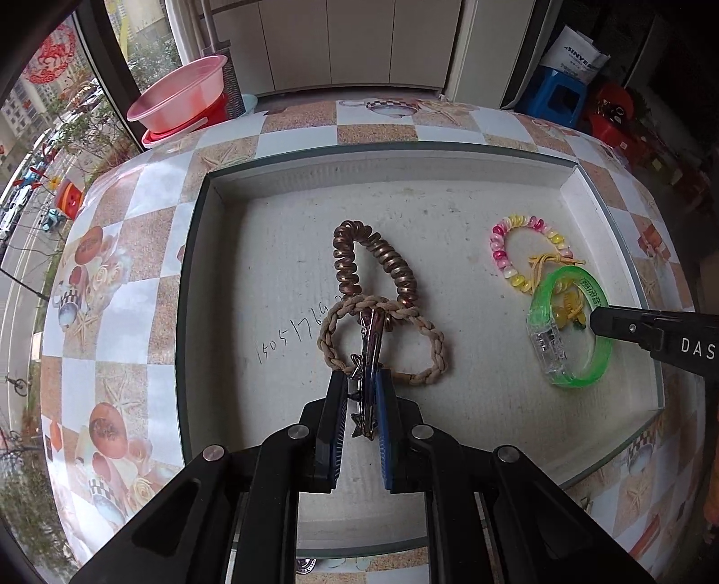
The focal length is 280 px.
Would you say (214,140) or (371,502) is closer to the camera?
(371,502)

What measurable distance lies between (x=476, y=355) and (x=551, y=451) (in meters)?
0.083

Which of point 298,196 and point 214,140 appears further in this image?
point 214,140

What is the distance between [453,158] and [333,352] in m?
0.149

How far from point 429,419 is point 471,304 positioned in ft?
0.223

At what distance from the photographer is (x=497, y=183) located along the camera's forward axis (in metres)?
0.185

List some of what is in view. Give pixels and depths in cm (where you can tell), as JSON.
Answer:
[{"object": "shallow white tray", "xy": [580, 198], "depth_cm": 16.9}, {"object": "metal hair clip", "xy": [370, 355], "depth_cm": 13.1}, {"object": "beige braided band", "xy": [437, 357]}, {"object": "pink basin", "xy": [180, 95]}, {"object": "brown coil hair tie", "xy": [360, 256]}]

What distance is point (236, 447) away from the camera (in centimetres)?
12.3

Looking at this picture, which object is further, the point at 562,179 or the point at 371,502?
the point at 562,179

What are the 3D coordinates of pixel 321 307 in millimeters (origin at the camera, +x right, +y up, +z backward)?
(-22, 0, -148)

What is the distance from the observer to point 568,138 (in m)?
0.223

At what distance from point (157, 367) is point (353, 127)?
0.763 feet

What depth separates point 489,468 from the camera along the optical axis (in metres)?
0.062

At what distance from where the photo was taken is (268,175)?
15.7 cm

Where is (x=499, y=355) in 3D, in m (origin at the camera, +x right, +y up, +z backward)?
(0.077, -0.027, -0.141)

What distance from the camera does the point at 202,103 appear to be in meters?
0.596

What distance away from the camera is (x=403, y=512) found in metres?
0.115

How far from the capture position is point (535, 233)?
0.170m
